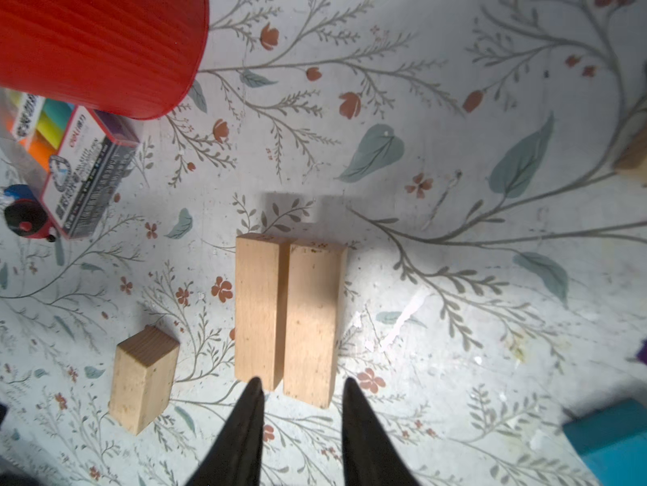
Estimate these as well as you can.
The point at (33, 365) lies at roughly 272 mm from the camera.
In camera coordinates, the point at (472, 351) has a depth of 138 mm.
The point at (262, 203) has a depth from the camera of 157 mm.
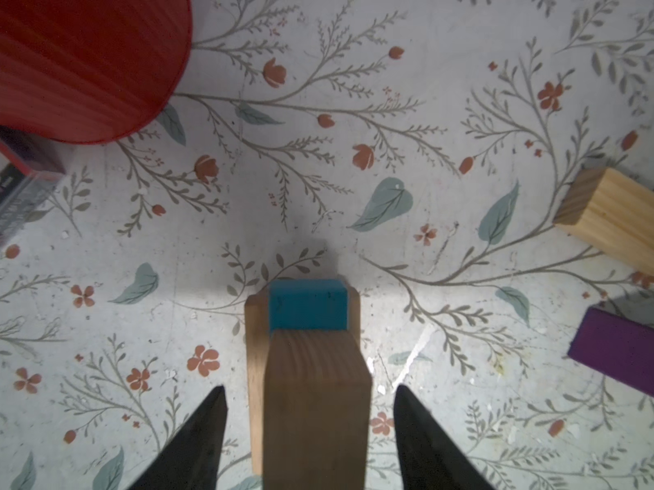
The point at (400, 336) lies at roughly 153 mm from the camera.
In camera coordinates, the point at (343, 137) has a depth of 136 mm.
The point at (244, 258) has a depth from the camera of 139 mm.
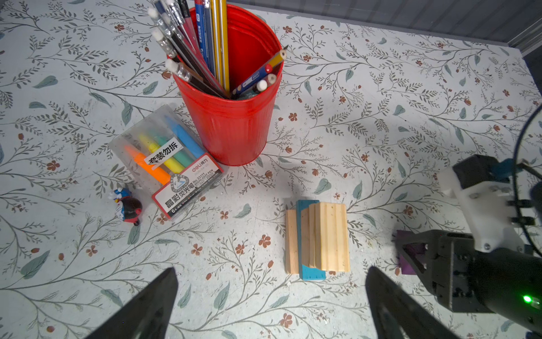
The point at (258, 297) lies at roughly 253 mm from the camera.
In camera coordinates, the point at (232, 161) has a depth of 281 mm.
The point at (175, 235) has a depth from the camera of 261 mm.
